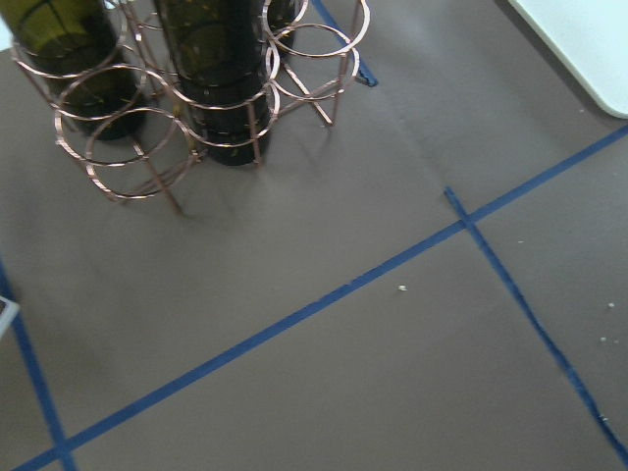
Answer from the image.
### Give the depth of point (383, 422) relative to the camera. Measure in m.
0.389 m.

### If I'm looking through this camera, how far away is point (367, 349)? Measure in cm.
40.7 cm.

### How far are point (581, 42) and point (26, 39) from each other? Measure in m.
0.566 m.

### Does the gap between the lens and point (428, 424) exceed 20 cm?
Yes.

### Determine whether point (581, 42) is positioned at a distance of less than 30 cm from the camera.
No.

